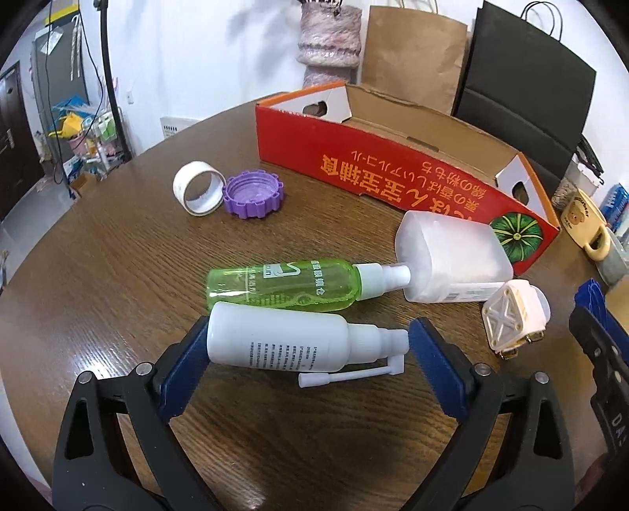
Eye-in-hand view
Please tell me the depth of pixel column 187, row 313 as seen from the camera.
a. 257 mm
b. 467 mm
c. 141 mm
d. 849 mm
c
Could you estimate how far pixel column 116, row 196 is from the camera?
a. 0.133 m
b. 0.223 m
b
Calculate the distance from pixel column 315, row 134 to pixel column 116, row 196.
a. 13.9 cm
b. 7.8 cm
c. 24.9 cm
c
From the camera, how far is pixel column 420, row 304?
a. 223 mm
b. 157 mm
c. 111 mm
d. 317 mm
b
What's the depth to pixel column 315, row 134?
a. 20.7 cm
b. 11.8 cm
a
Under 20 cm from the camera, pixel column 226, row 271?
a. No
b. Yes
b
